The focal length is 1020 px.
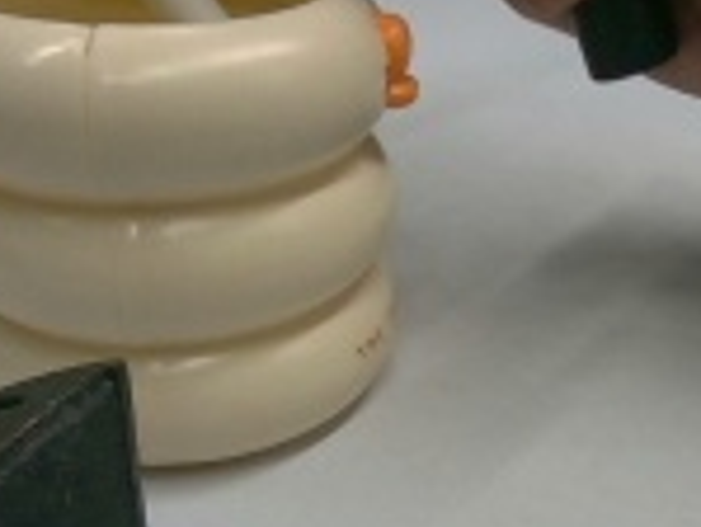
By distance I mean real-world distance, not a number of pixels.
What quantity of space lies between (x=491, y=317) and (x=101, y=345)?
12.0cm

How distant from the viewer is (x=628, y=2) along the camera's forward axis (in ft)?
0.81

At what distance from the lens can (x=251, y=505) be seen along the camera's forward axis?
0.23 metres

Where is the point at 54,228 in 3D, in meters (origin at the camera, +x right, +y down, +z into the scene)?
(-0.057, -0.006, 0.218)

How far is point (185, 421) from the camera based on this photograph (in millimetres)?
232

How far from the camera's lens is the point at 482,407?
265 millimetres

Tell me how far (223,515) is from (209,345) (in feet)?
0.13

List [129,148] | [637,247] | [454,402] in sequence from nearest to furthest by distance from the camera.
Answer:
[129,148] → [454,402] → [637,247]

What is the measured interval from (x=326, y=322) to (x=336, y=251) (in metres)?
0.02

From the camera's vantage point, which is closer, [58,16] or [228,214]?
[228,214]

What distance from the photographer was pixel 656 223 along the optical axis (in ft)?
1.18

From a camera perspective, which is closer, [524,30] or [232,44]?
[232,44]

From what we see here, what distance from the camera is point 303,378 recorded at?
23.8 centimetres

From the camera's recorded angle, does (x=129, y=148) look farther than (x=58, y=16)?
No

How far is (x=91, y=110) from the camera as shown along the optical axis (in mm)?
202

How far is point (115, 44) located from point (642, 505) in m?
0.15

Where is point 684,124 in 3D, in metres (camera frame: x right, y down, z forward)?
(0.149, -0.063, 0.446)

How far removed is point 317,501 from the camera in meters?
0.23

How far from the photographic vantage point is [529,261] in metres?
0.34

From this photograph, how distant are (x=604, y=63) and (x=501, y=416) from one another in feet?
0.31

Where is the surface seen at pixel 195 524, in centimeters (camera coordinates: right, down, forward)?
(-3.3, 5.8, 23.0)

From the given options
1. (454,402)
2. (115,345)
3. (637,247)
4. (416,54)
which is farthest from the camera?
(416,54)

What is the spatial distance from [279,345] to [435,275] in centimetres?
10.5
